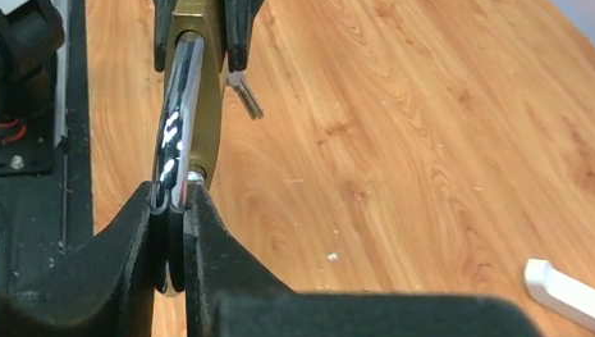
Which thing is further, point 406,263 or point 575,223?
point 575,223

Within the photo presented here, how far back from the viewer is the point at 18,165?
532 mm

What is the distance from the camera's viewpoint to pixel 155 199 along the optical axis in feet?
0.407

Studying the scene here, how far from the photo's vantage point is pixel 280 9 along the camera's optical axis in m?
0.785

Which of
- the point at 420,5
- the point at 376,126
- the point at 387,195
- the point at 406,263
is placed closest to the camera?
the point at 406,263

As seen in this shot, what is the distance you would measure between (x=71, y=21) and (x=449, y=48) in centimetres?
52.2

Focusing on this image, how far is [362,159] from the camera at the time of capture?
0.635 metres

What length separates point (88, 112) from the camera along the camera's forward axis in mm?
608

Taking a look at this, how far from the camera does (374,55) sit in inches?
29.65

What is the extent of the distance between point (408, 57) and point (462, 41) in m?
0.092

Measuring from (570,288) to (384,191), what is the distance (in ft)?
0.596

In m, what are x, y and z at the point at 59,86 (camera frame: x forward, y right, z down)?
(0.619, -0.285, -0.098)

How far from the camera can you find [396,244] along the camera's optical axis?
57.4cm

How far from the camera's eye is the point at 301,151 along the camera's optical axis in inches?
24.58

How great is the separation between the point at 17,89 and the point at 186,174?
0.488m

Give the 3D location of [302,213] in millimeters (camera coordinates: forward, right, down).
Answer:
(574, 3, 44)

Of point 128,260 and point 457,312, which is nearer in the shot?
point 457,312

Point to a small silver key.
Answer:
(241, 94)
